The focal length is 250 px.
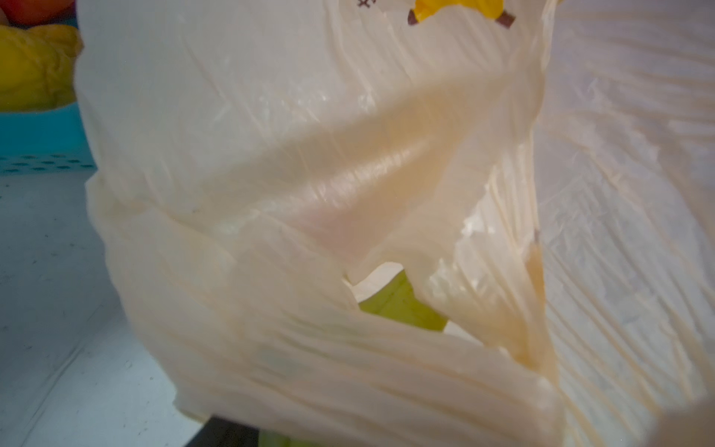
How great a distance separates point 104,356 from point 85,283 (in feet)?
0.15

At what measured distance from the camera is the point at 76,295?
15.8 cm

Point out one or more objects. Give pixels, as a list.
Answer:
- yellow-green fake fruit [402,306]

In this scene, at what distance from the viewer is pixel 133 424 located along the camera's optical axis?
6.16 inches

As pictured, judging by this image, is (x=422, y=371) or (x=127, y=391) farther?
(x=127, y=391)

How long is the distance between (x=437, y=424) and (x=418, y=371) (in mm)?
16

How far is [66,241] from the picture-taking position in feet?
0.53

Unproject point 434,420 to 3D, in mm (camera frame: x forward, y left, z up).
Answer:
(62, -21, -47)

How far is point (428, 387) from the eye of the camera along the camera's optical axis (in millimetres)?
73

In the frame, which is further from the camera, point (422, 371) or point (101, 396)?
point (101, 396)

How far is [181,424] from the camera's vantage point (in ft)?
0.54

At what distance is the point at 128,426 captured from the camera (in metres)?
0.16

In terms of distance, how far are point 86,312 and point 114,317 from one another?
0.051 feet

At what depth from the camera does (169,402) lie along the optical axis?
0.17 meters

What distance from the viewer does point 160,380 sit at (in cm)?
16.6

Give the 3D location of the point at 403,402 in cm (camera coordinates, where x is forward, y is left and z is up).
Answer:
(7.6, -1.6, -5.2)

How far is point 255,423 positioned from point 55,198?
204 millimetres
